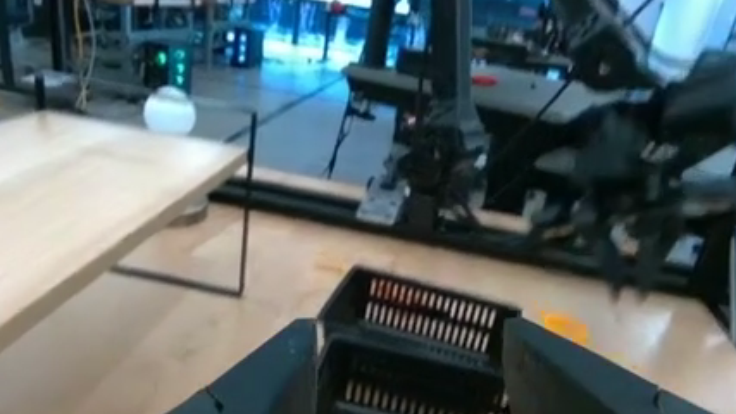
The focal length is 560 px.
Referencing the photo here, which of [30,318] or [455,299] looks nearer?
[30,318]

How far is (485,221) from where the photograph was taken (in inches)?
32.80

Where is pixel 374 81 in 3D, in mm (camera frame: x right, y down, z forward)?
(12, -247, 1131)

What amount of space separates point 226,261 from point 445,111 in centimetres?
31.2

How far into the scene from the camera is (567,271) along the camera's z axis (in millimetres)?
711

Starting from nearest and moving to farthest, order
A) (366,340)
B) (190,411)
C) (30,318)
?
(190,411), (30,318), (366,340)

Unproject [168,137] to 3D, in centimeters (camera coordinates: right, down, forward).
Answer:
(-17.7, -6.1, 49.3)

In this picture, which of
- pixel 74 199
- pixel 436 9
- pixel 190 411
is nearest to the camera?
pixel 190 411

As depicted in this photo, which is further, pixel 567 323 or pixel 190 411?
pixel 567 323

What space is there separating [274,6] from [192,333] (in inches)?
179.23

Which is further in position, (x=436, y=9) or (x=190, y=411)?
(x=436, y=9)

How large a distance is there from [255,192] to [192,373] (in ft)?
1.300

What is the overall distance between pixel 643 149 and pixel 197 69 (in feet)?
16.013

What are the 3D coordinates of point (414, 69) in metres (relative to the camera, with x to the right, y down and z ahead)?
(0.091, -0.270, 1.127)

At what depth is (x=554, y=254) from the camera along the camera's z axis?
72.4 cm

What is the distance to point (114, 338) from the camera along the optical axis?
447 mm

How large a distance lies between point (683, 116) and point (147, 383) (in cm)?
51.2

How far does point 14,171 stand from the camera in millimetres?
366

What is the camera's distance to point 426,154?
0.700 meters

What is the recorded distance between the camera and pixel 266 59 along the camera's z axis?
478.2 cm

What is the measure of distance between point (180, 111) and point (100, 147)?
221mm

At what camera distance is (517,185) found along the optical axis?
1032mm

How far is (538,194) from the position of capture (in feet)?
3.379
